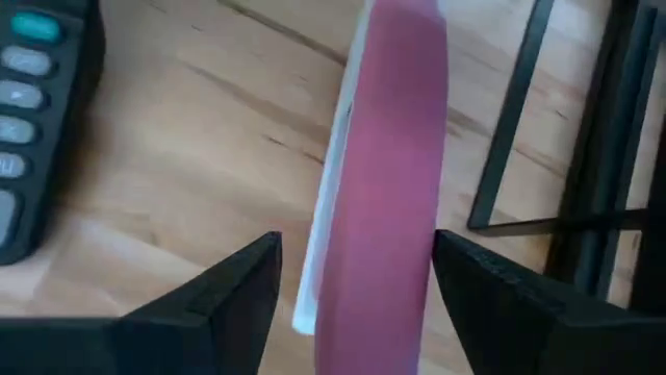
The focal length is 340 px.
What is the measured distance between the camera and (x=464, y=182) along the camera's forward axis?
0.590 feet

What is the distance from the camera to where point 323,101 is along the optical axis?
17.7 cm

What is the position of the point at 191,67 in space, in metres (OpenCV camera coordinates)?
(-0.070, -0.060, 0.169)

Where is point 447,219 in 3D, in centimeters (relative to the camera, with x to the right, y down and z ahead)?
(6.0, 1.7, 17.4)

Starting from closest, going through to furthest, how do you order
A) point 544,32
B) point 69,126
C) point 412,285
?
point 412,285 → point 69,126 → point 544,32

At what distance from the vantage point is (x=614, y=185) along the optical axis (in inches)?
7.13

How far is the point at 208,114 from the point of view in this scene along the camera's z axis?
166 mm

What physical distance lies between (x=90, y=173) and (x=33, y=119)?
31mm

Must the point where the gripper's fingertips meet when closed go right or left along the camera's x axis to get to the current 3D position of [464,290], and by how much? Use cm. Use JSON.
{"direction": "right", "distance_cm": 2.4}

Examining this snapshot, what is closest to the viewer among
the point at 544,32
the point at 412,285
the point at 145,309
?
the point at 145,309

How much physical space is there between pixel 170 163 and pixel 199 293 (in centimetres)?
11.2

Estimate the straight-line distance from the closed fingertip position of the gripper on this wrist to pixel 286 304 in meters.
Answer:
0.066

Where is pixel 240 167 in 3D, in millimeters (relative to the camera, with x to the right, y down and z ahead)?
(-44, -10, 164)

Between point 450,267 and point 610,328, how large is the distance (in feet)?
0.154

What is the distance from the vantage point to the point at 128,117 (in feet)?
0.523

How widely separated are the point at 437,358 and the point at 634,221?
12.2cm

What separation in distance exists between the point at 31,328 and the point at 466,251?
85 millimetres

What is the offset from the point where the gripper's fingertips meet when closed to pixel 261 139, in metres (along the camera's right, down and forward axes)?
(-0.045, -0.042, 0.059)

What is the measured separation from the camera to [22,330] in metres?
0.034

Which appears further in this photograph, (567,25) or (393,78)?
(567,25)

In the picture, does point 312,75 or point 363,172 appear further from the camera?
point 312,75

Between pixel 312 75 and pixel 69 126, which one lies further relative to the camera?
pixel 312 75

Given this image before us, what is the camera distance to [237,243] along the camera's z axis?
15.7cm

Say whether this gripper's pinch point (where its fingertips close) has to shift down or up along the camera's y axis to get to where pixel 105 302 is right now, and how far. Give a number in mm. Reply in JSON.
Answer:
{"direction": "down", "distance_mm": 31}

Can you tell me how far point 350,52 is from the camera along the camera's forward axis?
0.180m

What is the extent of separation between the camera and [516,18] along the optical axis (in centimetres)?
20.7

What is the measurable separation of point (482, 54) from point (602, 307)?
0.175 metres
